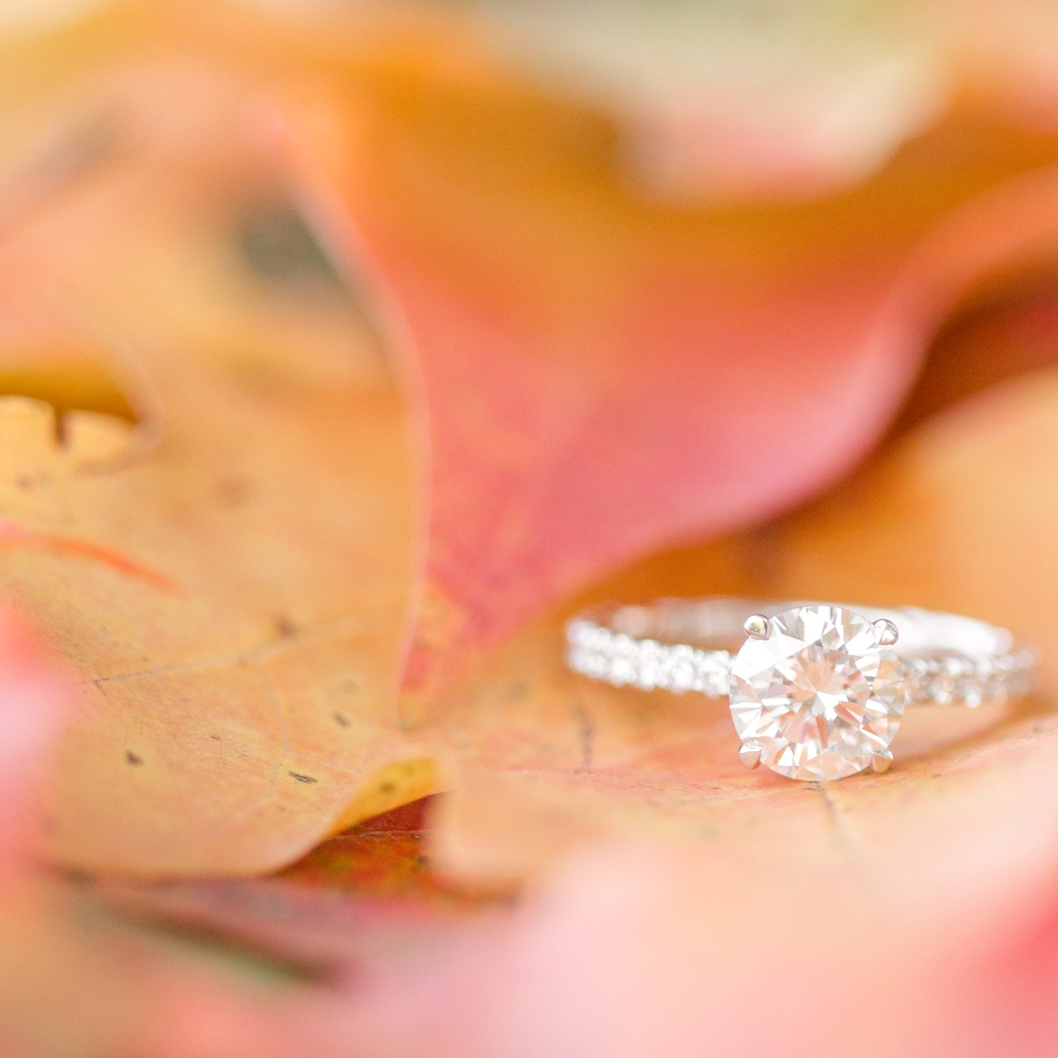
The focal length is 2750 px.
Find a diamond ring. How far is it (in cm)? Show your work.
Position in the image: (810, 674)
Edge pixels: (568, 645), (1024, 695)
Size in pixels = sqrt((1024 - 568)**2 + (695 - 645)**2) = 459 px
Actual size ~ 1.9 cm
Distance from the camera = focal length * actual size / size in pixels = 2750 * 1.9 / 459 = 11.4 cm
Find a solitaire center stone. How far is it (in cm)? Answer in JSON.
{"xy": [819, 694], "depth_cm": 10.8}
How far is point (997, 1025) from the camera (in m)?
0.09
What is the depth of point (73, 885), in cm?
9.3
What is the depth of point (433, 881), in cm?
9.6
